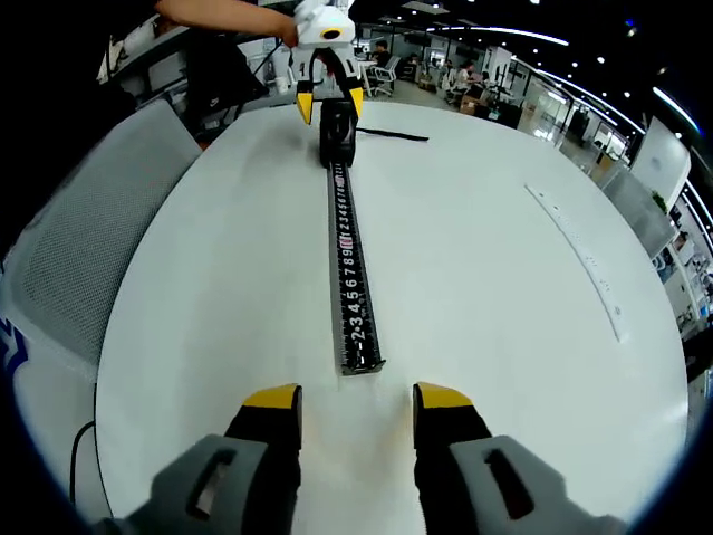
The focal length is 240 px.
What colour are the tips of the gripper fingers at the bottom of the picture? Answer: The tips are yellow on top and black below.
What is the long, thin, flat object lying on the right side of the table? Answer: A white ruler
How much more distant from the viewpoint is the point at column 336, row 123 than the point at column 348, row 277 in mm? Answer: The point at column 336, row 123 sits 74 millimetres further back.
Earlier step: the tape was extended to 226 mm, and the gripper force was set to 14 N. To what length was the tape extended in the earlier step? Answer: 226 mm
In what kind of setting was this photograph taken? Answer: It was taken indoors, in what appears to be an open office or workshop area.
